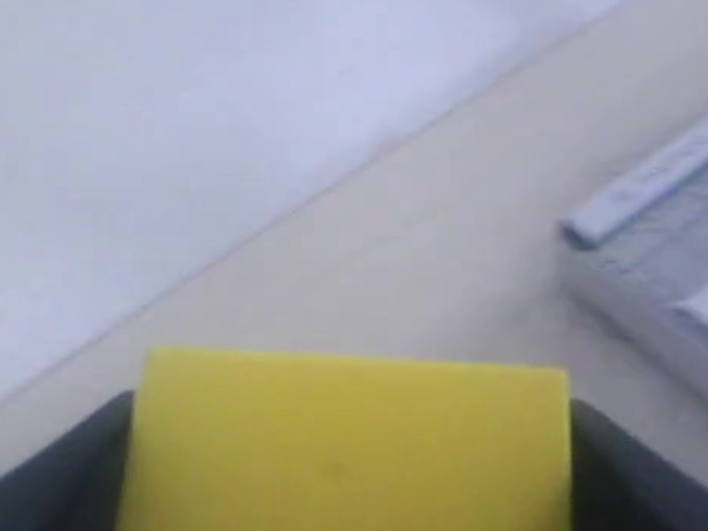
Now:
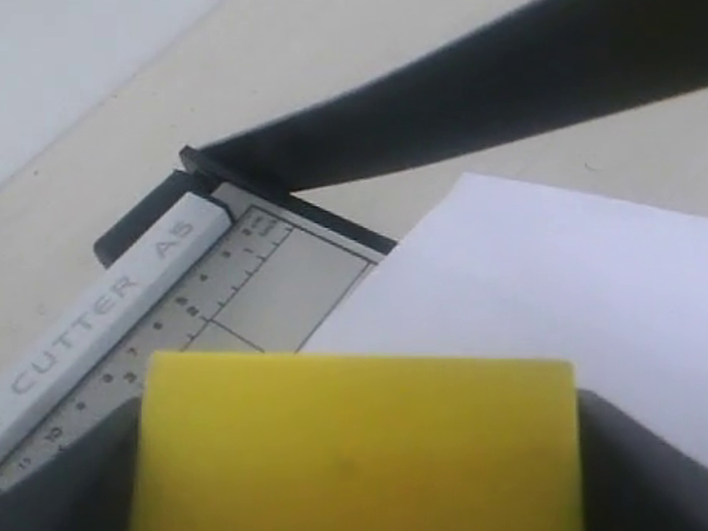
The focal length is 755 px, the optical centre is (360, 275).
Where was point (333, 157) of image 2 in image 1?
out of view
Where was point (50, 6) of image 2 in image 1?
out of view
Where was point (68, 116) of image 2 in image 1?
out of view
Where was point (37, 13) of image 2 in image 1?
out of view
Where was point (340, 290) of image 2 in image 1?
out of view
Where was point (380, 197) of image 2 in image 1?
out of view
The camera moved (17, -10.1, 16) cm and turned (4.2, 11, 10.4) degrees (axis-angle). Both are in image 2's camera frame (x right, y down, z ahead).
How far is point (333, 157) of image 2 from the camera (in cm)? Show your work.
In image 1: out of view, so can't triangulate
Depth by eye ≈ 20.9 cm
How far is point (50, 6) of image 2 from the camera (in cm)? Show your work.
In image 1: out of view, so can't triangulate
Depth by eye ≈ 34.8 cm
